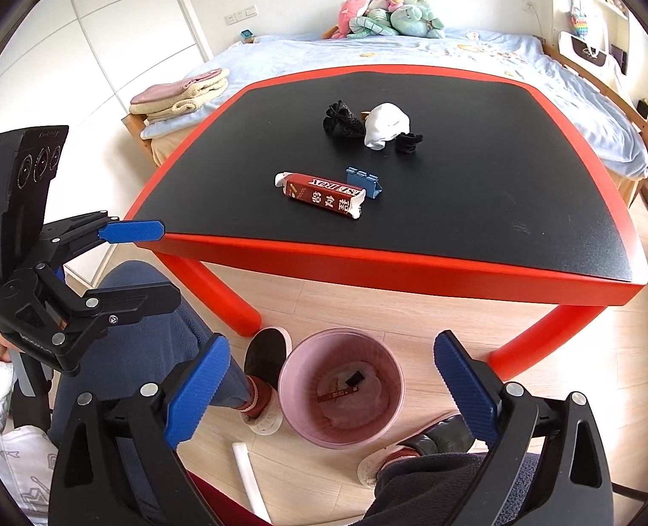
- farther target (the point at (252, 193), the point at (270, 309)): The point at (270, 309).
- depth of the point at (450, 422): 0.427 m.
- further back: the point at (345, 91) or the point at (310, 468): The point at (310, 468).
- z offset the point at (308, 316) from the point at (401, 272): 0.493 m.
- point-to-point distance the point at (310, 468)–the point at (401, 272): 0.549 m.
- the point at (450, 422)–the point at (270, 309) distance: 0.546 m.
